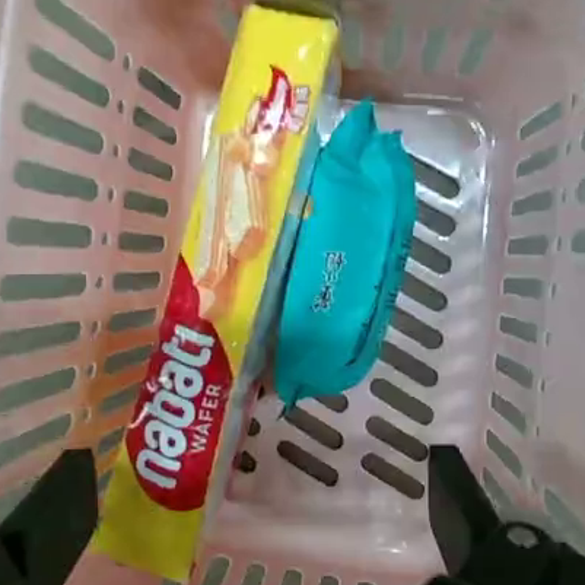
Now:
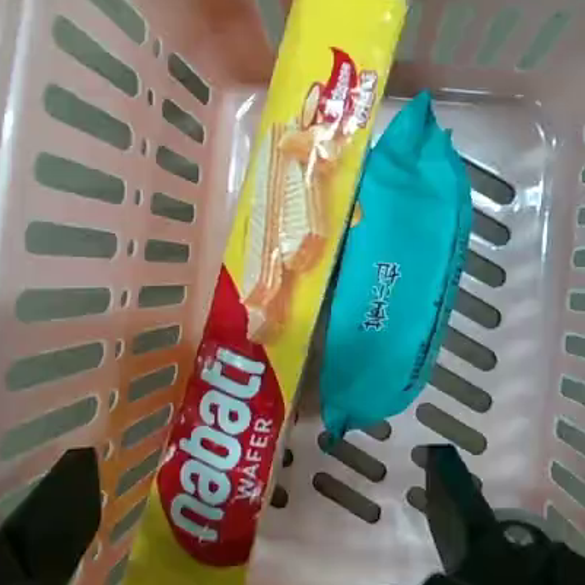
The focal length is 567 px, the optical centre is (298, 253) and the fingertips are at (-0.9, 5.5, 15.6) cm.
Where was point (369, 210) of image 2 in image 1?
[320, 205]
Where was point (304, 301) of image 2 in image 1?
[247, 284]
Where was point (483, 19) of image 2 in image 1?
[418, 34]
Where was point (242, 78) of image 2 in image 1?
[212, 85]
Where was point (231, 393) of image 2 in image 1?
[186, 362]
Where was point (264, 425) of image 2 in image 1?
[214, 389]
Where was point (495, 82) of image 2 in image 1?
[440, 87]
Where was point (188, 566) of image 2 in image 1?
[153, 511]
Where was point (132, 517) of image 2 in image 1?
[109, 472]
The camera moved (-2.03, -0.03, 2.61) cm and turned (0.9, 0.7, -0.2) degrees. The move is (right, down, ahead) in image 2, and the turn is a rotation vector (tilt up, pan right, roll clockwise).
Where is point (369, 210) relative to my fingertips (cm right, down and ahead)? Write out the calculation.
In image 1: (320, 205)
Lens distortion: small
With the camera's turn undone = (320, 205) rotated by (-0.9, -0.7, 0.2) degrees = (313, 214)
Disparity in x = 313 - 369 = -56 px
Pixels from centre = 313 - 298 = 15 px
Depth = (focal length × move right - pixels from centre × move ahead) / disparity = (567 × (-2.03) - 15 × 2.61) / (-56) = (-1151.01 - 39.15) / (-56) = -1190.16 / (-56) = 21.3 cm
Right of the camera = (x - centre x) × depth / focal length = (369 - 298) × 21.3 / 567 = 2.7 cm
Down from the camera = (y - centre y) × depth / focal length = (210 - 253) × 21.3 / 567 = -1.6 cm
From the fingertips = (right, down, depth) - fingertips = (2.7, -1.6, 21.3) - (-0.9, 5.5, 15.6) = (3.6, -7.1, 5.7) cm
If I closed now, would that point be between the fingertips? no
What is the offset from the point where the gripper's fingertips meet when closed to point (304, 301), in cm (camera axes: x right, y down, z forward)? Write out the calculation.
In image 1: (247, 284)
Lens distortion: small
With the camera's turn undone = (247, 284) rotated by (-0.9, -0.7, 0.2) degrees = (240, 293)
Disparity in x = 240 - 304 = -64 px
Pixels from centre = 240 - 298 = -58 px
Depth = (focal length × move right - pixels from centre × move ahead) / disparity = (567 × (-2.03) - (-58) × 2.61) / (-64) = (-1151.01 - (-151.38)) / (-64) = -999.63 / (-64) = 15.6 cm
Right of the camera = (x - centre x) × depth / focal length = (304 - 298) × 15.6 / 567 = 0.2 cm
Down from the camera = (y - centre y) × depth / focal length = (301 - 253) × 15.6 / 567 = 1.3 cm
From the fingertips = (right, down, depth) - fingertips = (0.2, 1.3, 15.6) - (-0.9, 5.5, 15.6) = (1.1, -4.2, 0.0) cm
If I closed now, would that point be between the fingertips? no
